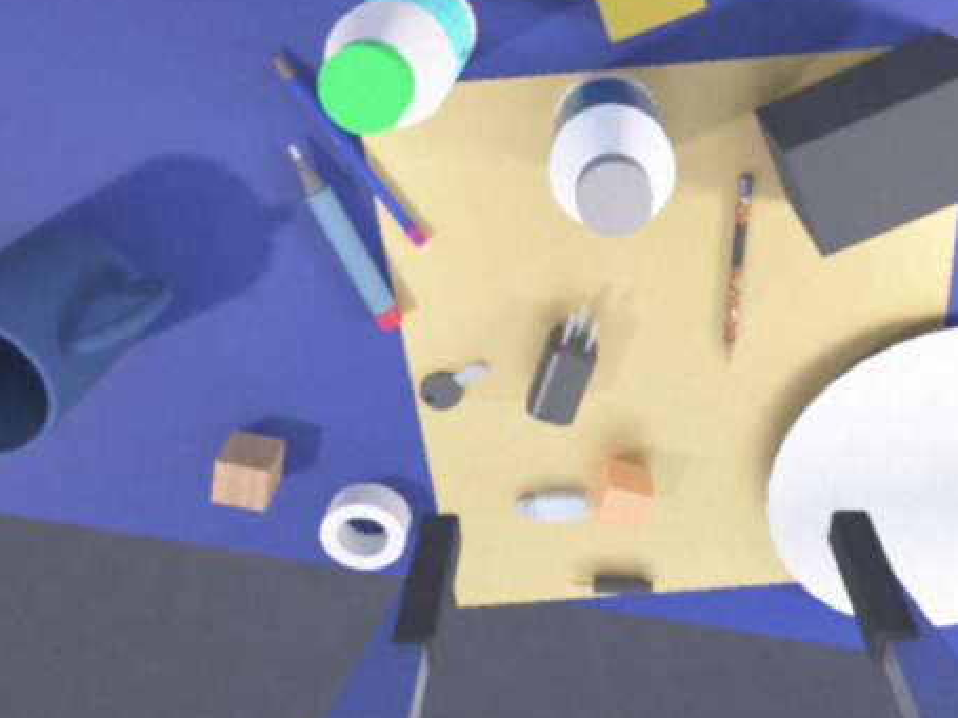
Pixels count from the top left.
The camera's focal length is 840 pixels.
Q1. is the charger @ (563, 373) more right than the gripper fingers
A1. Nope.

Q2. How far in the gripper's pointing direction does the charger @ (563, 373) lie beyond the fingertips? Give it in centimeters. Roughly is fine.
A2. 26

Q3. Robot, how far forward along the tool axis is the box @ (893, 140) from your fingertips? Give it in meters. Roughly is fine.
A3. 0.23

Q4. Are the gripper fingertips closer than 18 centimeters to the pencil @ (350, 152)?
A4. Nope.

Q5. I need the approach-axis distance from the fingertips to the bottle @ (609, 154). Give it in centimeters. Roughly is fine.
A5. 20

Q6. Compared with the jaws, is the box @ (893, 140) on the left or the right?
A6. right

